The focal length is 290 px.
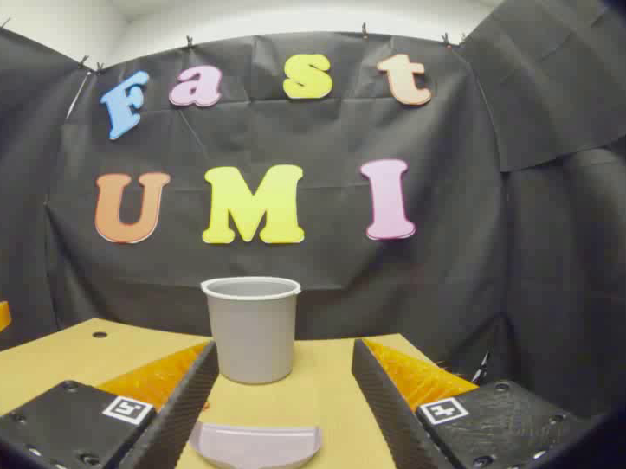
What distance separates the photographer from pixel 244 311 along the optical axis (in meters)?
0.517

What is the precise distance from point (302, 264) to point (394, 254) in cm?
29.7

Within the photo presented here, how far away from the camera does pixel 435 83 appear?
918 millimetres

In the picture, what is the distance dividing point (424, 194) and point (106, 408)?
38.18 inches

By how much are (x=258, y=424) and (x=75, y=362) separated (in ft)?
1.732

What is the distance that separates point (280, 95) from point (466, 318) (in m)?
1.124

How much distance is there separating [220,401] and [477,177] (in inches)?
42.74

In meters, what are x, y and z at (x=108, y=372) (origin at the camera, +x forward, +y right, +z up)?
(0.479, -0.487, -0.386)

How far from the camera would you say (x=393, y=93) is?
91.4 cm

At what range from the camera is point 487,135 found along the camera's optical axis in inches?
35.54

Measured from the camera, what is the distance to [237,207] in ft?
2.932

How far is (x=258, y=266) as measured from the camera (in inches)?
35.01

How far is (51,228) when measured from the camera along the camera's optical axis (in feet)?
2.748

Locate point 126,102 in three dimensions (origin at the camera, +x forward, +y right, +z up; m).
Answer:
(0.868, -0.740, 0.632)

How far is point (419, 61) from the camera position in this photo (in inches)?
36.32

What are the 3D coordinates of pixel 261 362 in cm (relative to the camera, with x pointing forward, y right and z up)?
(52.7, -9.9, -29.8)

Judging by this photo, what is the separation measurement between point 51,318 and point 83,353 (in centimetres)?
57.7

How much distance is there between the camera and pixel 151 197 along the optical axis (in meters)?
0.873
